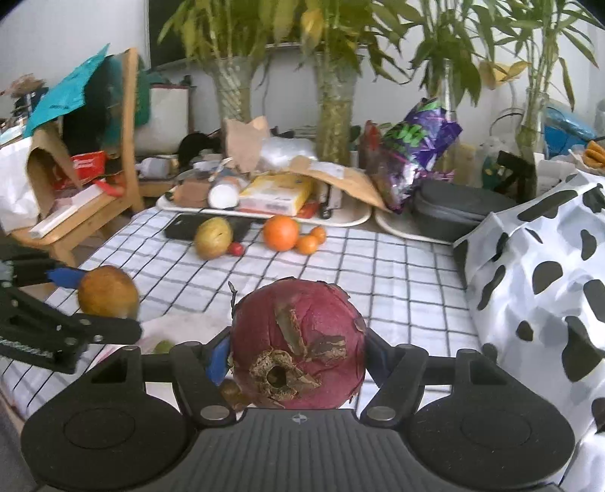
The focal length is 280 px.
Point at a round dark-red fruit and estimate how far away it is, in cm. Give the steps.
Position in the image: (298, 340)
Edges: (230, 342), (365, 344)
Size in the image = √((365 − 230)² + (344 − 342)²) = 135 px
True size ≈ 5.5 cm
Depth = focal length × true size ÷ size in the image = 280 × 5.5 ÷ 135 = 11.4 cm
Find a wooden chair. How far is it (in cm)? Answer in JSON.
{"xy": [95, 212], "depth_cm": 67.6}
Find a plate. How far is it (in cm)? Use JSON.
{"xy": [177, 321], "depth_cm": 26.5}
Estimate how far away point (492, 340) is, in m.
0.250
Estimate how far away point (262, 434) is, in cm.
5.0
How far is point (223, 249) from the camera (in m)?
0.383
